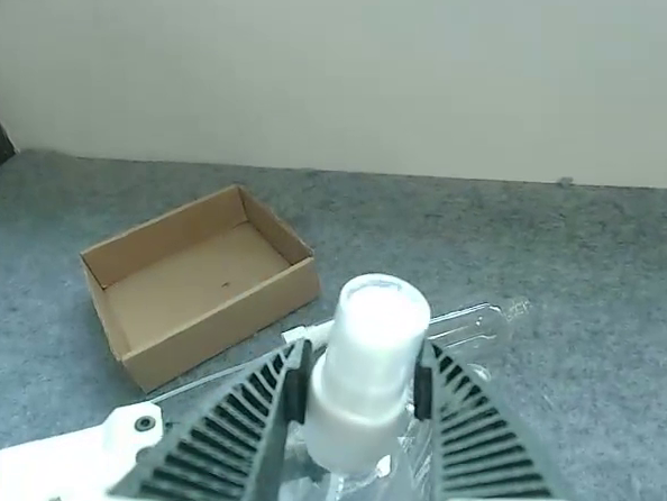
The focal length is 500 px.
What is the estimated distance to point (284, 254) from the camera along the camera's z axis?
0.447 meters

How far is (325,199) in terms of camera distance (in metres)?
0.519

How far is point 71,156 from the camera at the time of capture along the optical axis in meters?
0.689

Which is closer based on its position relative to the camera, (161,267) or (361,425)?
(361,425)

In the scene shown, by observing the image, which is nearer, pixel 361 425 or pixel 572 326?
pixel 361 425

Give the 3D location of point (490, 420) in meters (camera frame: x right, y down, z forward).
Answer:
(0.028, 0.031, 0.090)

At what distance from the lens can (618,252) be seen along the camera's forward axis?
394mm

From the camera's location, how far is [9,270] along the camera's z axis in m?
0.512

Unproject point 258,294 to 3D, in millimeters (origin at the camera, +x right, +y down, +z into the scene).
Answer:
(-55, 32, 372)

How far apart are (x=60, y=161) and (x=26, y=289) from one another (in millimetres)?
263

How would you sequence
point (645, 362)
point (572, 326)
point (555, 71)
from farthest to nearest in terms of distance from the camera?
point (555, 71)
point (572, 326)
point (645, 362)

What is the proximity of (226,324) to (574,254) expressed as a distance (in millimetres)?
278

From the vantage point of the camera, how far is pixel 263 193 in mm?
546

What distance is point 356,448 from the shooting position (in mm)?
113

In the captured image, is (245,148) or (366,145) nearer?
(366,145)

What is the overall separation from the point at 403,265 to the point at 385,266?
15 mm

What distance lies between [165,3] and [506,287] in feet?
1.365

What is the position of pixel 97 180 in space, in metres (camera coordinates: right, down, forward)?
(-0.285, -0.085, 0.629)

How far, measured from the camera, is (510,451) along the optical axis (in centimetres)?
8.5

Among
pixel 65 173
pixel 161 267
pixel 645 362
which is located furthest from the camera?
pixel 65 173

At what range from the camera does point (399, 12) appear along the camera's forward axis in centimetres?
43.1

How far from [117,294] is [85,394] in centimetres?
10.1

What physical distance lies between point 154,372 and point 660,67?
17.45 inches
